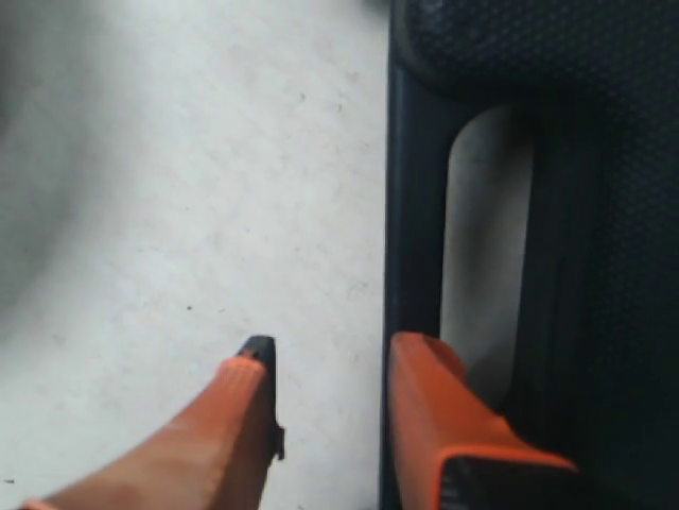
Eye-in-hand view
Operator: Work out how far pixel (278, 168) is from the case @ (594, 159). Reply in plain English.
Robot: I get 78 mm.
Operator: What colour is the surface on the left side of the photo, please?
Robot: The surface is a pale grey or off-white colour.
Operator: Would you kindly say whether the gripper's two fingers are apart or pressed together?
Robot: The two fingers are apart, with a gap between them.
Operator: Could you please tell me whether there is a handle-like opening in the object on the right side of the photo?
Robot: Yes, there is a long, rounded opening near its edge.
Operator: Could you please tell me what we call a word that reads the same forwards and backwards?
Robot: A palindrome
